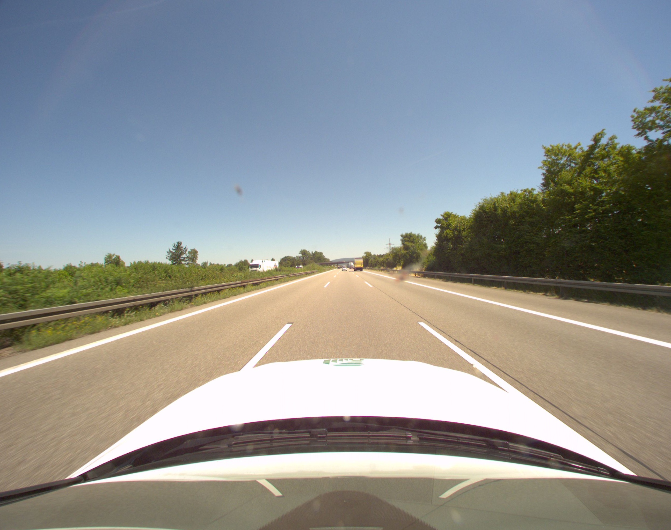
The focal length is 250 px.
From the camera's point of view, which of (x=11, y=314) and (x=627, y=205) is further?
(x=627, y=205)

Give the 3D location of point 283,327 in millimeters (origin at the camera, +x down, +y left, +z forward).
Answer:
(1591, 1436, 6337)

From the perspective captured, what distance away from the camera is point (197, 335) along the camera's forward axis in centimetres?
583

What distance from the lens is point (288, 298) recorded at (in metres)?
12.1

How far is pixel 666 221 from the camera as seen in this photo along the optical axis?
9.54 m

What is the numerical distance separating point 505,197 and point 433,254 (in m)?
14.5

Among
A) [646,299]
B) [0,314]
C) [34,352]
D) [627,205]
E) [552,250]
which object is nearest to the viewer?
[34,352]

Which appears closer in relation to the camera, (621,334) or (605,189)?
(621,334)

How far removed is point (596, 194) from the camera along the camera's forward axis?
13234mm

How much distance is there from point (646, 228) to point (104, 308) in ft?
64.7

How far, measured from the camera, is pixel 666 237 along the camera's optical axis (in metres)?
9.64

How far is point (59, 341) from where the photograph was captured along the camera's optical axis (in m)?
5.26

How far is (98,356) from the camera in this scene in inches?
174

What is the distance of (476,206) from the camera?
76.3ft

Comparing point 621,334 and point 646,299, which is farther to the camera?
point 646,299

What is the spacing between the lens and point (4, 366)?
13.0 ft

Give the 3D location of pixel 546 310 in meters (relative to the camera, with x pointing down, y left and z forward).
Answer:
(1.47, -6.55, 7.98)

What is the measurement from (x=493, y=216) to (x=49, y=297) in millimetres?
25278

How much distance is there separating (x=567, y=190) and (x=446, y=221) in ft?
56.6

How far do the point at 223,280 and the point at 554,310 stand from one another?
14604 millimetres

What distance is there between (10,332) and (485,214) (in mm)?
26780

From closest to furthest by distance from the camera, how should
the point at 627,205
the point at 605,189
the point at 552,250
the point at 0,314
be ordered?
the point at 0,314, the point at 627,205, the point at 605,189, the point at 552,250

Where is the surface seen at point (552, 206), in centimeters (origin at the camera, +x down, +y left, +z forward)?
(-333, -1248, 1473)
